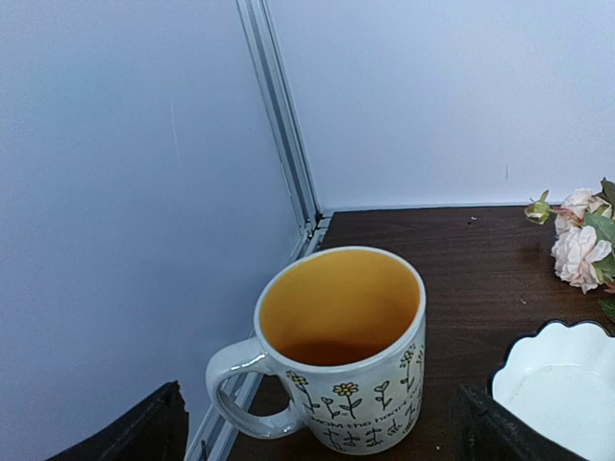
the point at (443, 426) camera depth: 8 in
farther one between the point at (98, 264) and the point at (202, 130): the point at (202, 130)
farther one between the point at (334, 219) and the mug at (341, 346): the point at (334, 219)
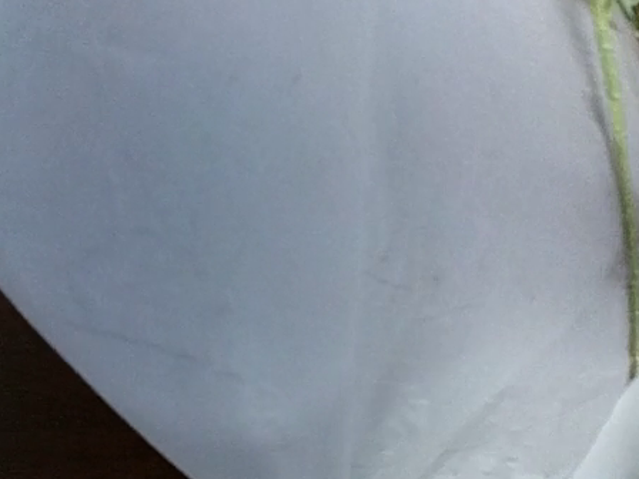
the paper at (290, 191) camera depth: 4 in
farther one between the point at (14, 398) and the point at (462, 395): the point at (462, 395)
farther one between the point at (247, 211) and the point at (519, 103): the point at (519, 103)
